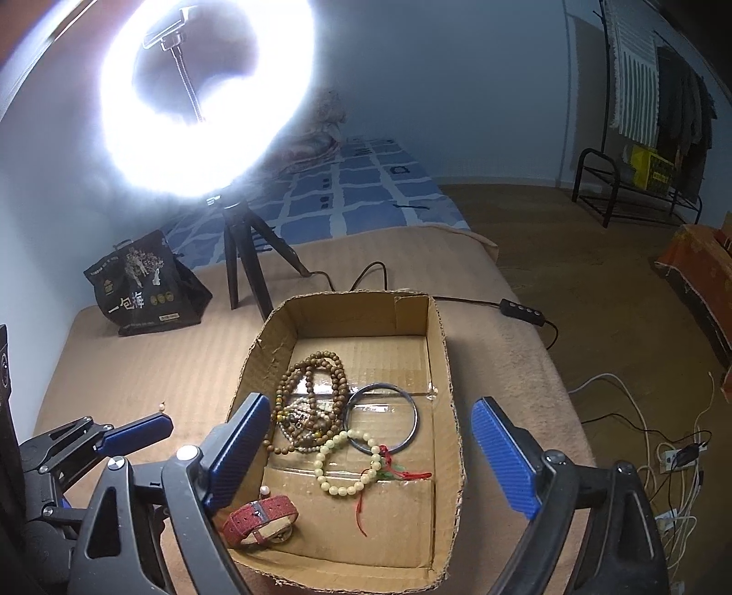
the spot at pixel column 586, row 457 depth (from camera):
195 millimetres
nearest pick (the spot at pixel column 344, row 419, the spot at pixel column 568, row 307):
the spot at pixel column 344, row 419
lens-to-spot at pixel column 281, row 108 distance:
189 millimetres
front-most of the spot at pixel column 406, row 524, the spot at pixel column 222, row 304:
the spot at pixel column 406, row 524
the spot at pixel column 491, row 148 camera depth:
1323 millimetres
